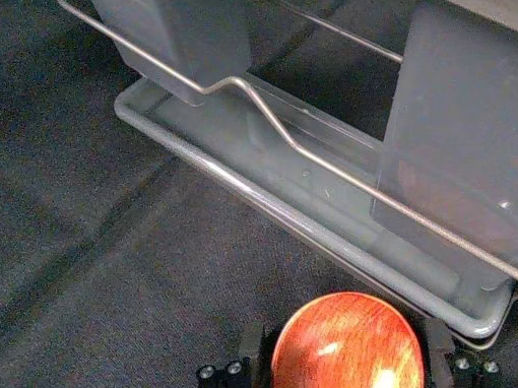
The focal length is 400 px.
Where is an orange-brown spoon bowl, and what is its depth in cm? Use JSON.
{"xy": [348, 353], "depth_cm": 17.8}
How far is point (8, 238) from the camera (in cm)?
21.2
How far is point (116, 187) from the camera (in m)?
0.227
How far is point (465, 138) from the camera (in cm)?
10.2
